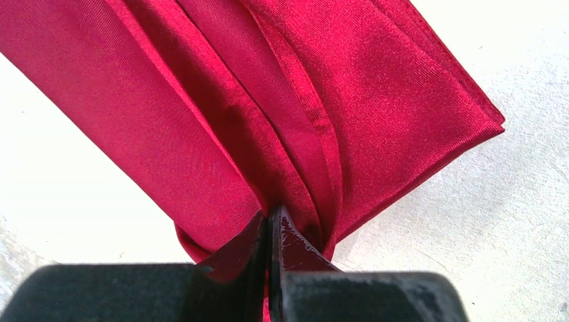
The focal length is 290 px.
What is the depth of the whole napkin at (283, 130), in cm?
14.8
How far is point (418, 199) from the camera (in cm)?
14.7
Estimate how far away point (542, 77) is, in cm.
11.5
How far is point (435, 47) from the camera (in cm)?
11.4
